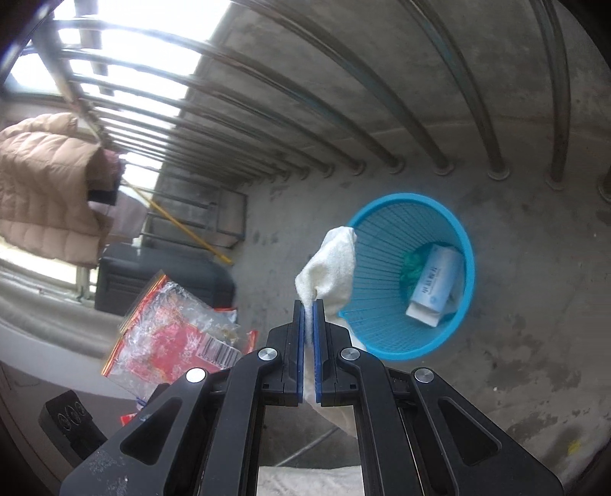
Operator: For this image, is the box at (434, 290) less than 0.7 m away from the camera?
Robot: yes
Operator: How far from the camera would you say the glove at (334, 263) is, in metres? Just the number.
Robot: 0.11
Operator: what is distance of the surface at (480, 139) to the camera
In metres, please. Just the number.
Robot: 0.39
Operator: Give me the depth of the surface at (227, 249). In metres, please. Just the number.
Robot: 1.39
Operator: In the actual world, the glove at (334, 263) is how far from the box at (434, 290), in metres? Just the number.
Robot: 0.34
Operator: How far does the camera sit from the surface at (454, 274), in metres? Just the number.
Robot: 0.38
